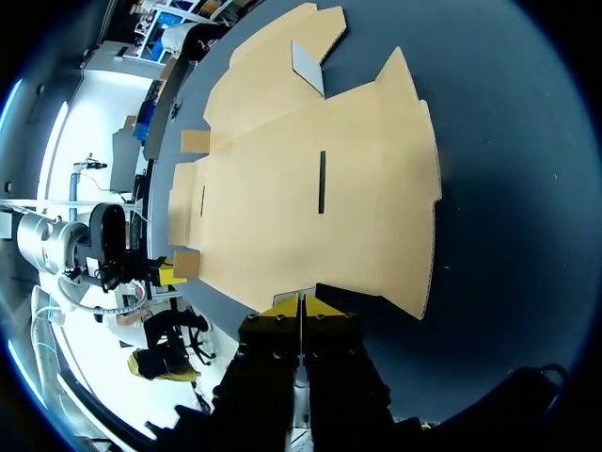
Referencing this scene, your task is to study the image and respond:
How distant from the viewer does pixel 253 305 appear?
0.570 ft

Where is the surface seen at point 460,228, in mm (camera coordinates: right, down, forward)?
(81, 1, 78)

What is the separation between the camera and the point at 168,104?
4.359ft

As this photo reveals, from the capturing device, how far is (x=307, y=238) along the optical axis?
0.454 ft

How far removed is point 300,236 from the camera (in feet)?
0.466

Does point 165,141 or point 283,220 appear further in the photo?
point 165,141

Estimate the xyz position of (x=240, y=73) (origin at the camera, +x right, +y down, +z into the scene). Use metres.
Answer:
(-0.095, -0.230, 0.223)

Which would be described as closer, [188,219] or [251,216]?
[251,216]

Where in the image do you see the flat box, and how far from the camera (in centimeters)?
(301, 198), 14.3 centimeters

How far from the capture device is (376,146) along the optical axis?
107mm

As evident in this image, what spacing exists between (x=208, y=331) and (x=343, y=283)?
247.0 centimetres

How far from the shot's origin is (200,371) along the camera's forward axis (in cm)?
232.0

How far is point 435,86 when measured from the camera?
80 millimetres

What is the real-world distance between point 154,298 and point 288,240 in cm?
139.2

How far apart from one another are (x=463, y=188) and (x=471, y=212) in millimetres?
13

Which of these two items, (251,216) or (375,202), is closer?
(375,202)

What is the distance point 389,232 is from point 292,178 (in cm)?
8.4

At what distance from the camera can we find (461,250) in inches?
3.05
